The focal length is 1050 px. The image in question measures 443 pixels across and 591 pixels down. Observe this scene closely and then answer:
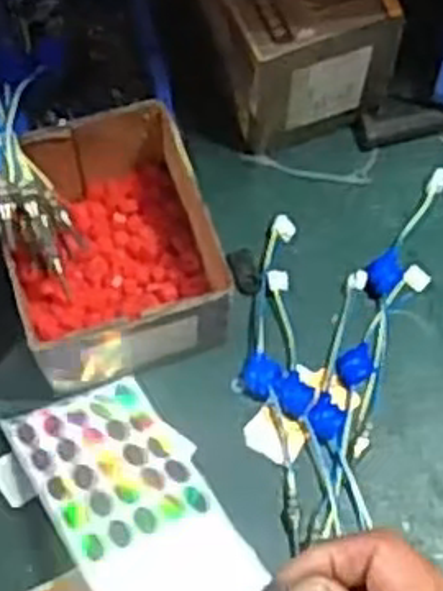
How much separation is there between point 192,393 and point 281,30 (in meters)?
0.25

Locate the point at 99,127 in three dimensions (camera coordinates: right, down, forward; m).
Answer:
(-0.081, -0.112, 0.707)

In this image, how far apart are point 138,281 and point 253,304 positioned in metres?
0.09

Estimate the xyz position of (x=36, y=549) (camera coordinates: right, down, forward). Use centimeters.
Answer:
(-12.3, 17.0, 69.3)

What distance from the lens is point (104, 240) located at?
2.497 feet

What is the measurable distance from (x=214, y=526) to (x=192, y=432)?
9.3 centimetres

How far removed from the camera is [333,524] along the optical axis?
27.48 inches

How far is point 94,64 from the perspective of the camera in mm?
852

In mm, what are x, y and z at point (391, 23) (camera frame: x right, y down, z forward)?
(114, -181, 709)

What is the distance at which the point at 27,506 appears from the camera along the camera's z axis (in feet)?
2.31

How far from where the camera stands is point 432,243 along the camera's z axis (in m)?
0.78

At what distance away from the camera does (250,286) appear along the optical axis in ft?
2.49

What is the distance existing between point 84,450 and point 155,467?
4.9cm

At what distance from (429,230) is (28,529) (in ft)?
1.18

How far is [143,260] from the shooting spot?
2.463 feet

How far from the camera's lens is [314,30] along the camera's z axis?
69.9 centimetres

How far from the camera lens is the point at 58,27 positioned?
0.80 metres
